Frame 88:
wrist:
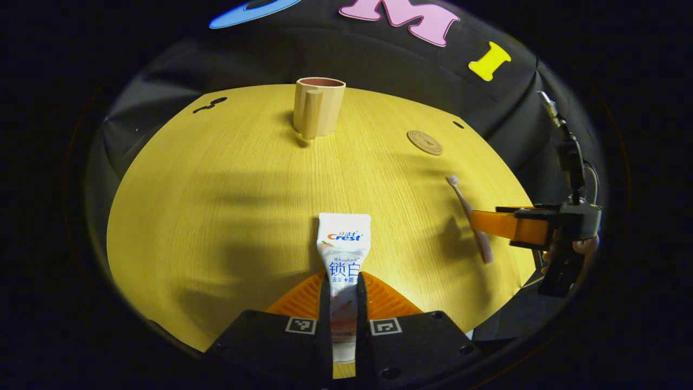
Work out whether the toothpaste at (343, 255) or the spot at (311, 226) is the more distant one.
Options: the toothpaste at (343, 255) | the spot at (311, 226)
the spot at (311, 226)

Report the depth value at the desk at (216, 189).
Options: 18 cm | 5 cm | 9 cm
18 cm

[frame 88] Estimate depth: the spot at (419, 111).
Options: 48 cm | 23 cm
48 cm

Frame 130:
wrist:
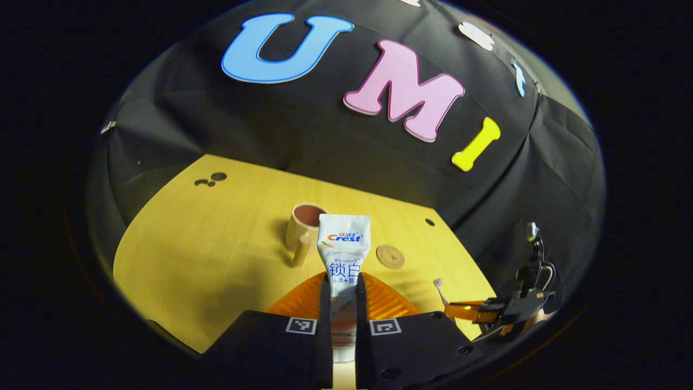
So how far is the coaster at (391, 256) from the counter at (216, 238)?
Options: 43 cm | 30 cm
43 cm

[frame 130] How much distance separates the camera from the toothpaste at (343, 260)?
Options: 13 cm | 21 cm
13 cm

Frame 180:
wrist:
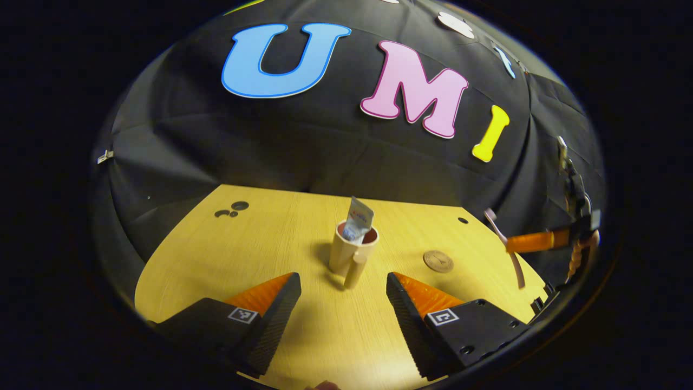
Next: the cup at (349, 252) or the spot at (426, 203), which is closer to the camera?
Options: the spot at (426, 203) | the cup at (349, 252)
the cup at (349, 252)

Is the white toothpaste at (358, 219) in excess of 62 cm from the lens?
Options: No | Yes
No

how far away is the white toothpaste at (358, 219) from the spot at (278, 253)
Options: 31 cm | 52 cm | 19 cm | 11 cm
19 cm

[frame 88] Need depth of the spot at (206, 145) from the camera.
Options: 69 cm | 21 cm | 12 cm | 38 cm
21 cm

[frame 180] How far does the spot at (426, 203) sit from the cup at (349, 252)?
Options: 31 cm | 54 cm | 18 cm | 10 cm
54 cm

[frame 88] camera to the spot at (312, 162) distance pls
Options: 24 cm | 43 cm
24 cm

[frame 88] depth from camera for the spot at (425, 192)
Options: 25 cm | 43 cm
25 cm

